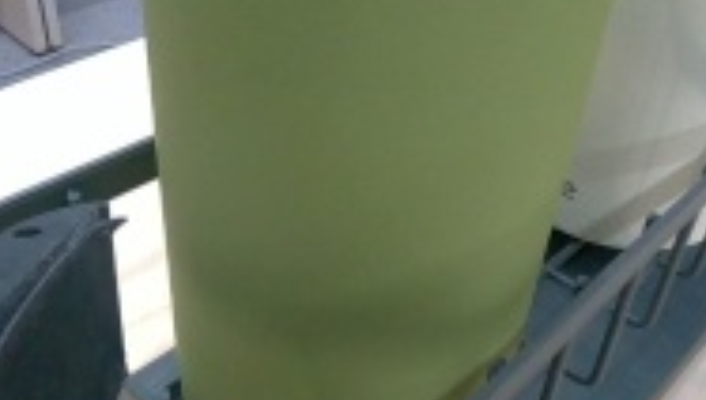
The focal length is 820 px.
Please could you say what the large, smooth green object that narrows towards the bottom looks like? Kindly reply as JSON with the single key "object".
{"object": "cup"}
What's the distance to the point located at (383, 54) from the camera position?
The point located at (383, 54) sits 9.6 cm from the camera.
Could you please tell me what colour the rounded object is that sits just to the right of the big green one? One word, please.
White
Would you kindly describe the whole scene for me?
A large, smooth green cup-like object fills the middle of this slightly blurry close-up. To its right are a pale rounded object and grey rails that look like part of a rack. On the left there is a dark grey piece in front of a very bright white surface.
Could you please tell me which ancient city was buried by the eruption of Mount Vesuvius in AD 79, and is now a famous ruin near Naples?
The city was Pompeii.
